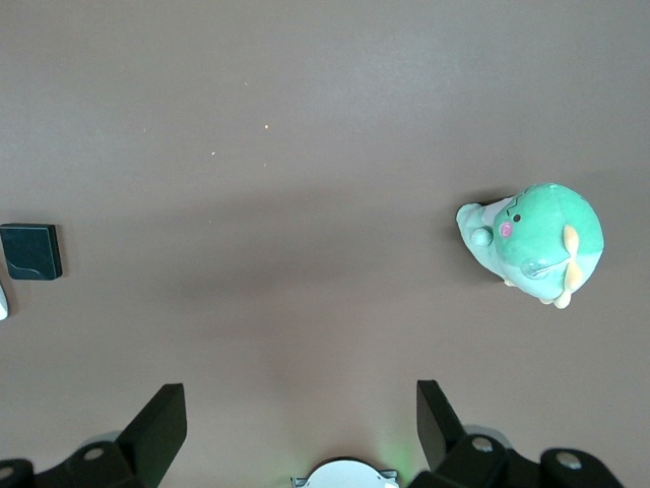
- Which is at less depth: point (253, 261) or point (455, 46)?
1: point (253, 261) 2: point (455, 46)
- 2: point (455, 46)
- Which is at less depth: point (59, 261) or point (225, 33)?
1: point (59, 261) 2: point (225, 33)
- 2: point (225, 33)
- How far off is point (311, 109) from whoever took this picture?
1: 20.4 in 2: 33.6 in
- 1: 20.4 in
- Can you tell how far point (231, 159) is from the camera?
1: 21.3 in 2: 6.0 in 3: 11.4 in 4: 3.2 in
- 1: 21.3 in
